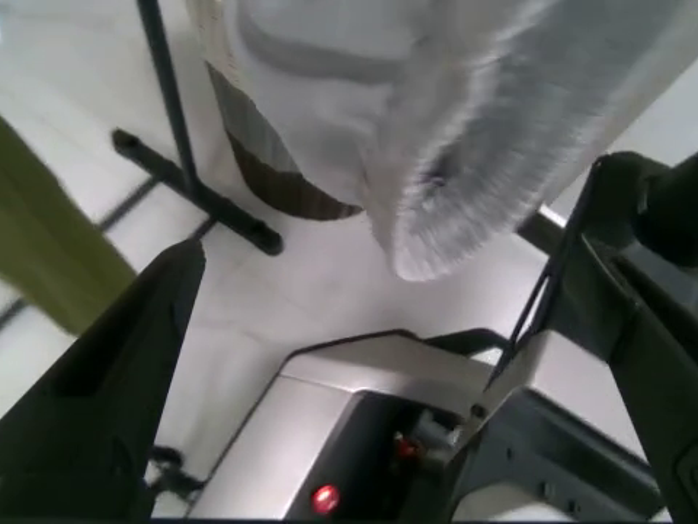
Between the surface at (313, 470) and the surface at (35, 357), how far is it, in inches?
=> 20.7 inches
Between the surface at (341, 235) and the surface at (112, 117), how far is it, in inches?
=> 20.8 inches
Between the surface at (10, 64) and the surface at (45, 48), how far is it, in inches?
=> 3.0 inches
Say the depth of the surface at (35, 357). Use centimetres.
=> 75.3 centimetres
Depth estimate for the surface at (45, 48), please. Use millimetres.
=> 1010 millimetres
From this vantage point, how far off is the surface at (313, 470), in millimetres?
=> 515 millimetres
